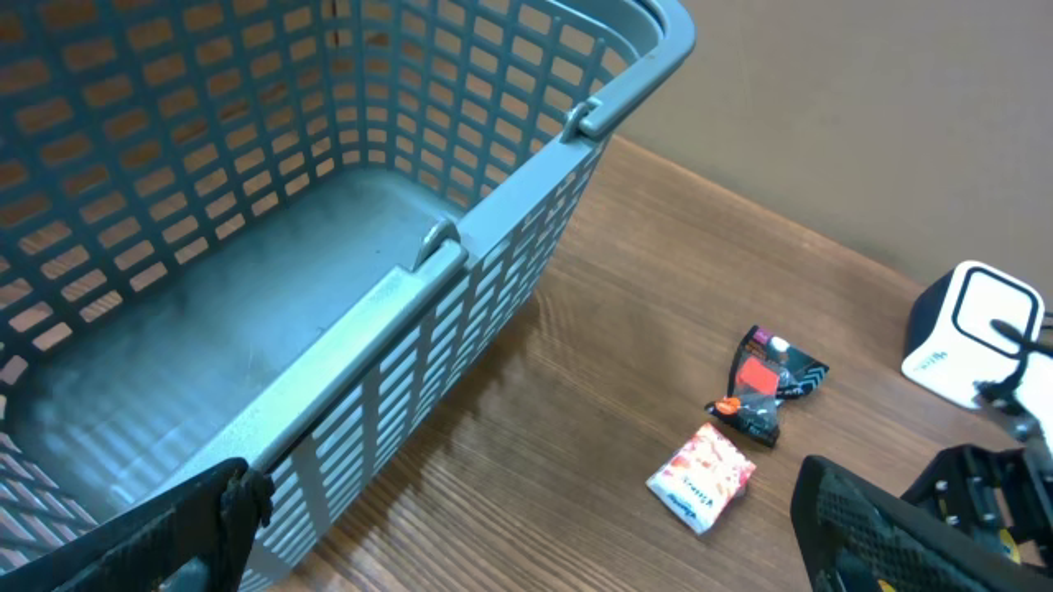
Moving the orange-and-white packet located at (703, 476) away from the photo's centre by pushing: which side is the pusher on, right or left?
left
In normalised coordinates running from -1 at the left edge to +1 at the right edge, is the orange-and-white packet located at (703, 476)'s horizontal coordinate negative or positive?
positive
